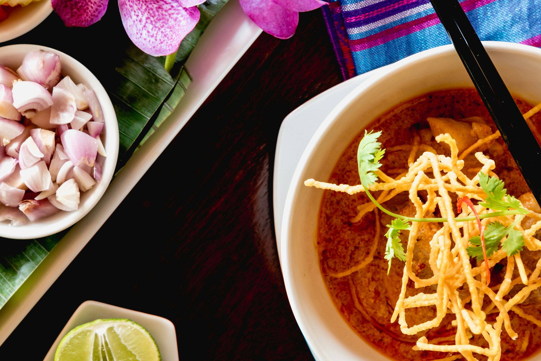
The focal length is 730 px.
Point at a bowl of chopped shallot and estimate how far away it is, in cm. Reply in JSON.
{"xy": [23, 140], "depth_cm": 30.2}
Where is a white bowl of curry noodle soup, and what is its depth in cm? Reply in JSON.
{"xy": [371, 294], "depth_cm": 30.2}
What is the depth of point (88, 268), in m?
0.346
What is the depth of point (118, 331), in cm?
32.6
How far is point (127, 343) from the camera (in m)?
0.328
